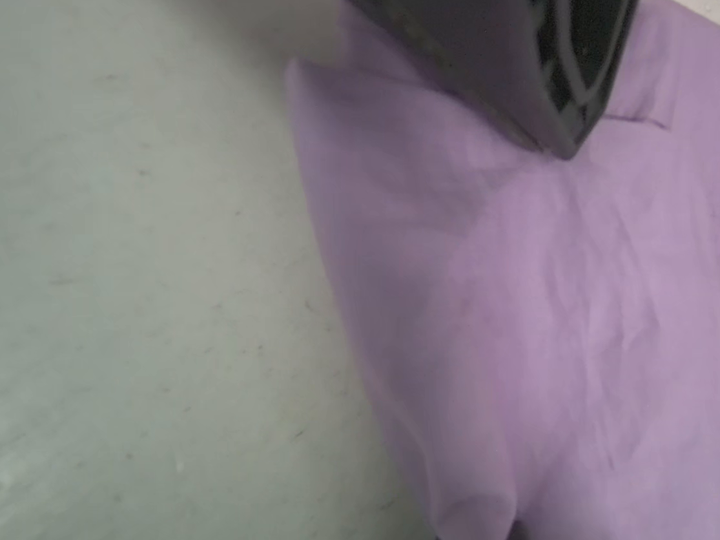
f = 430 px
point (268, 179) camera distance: 4 inches
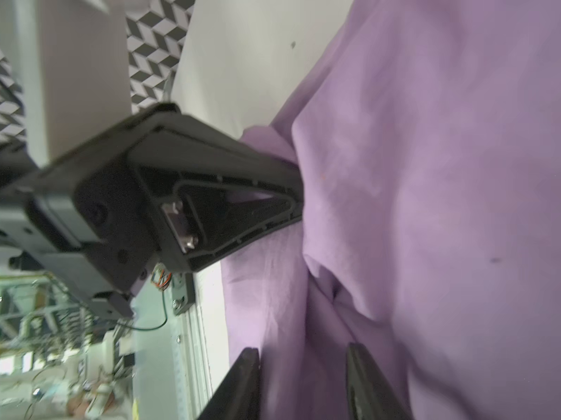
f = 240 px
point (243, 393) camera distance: 3 inches
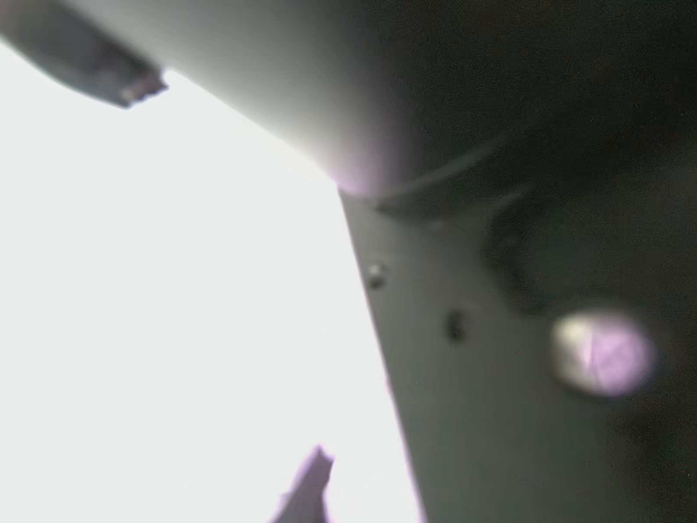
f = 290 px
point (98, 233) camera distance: 6 inches
